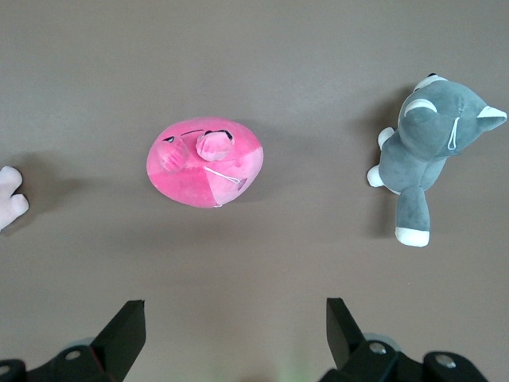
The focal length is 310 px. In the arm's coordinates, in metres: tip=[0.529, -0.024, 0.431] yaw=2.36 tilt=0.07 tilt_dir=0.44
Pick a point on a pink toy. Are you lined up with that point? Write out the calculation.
Pink toy: pixel (203, 161)
Going straight down, the gripper lands at: (253, 182)
Offset right in the image ≈ -0.066 m
Offset up in the image ≈ 0.055 m
Image right, in the arm's axes = (cos(yaw), sin(yaw)) = (cos(2.36), sin(2.36)) = (-0.710, 0.704)
Image up, in the arm's axes = (-sin(yaw), cos(yaw)) = (-0.704, -0.710)
Move = offset right × image right + offset up × image up = -0.066 × (-0.710, 0.704) + 0.055 × (-0.704, -0.710) = (0.008, -0.086) m
Goal = tip + move = (0.529, -0.024) + (0.008, -0.086) = (0.537, -0.110) m
Distance to move = √(0.008² + (-0.086)²) = 0.086 m
Lined up (within 0.02 m)? 0.086 ≥ 0.02, so no
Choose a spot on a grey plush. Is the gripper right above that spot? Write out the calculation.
Grey plush: pixel (444, 115)
Going straight down, the gripper lands at: (253, 182)
Offset right in the image ≈ 0.271 m
Offset up in the image ≈ 0.114 m
Image right, in the arm's axes = (cos(yaw), sin(yaw)) = (cos(2.36), sin(2.36)) = (-0.710, 0.704)
Image up, in the arm's axes = (-sin(yaw), cos(yaw)) = (-0.704, -0.710)
Move = offset right × image right + offset up × image up = 0.271 × (-0.710, 0.704) + 0.114 × (-0.704, -0.710) = (-0.273, 0.110) m
Goal = tip + move = (0.529, -0.024) + (-0.273, 0.110) = (0.256, 0.086) m
Distance to move = √((-0.273)² + 0.110²) = 0.294 m
Lined up (within 0.02 m)? 0.294 ≥ 0.02, so no
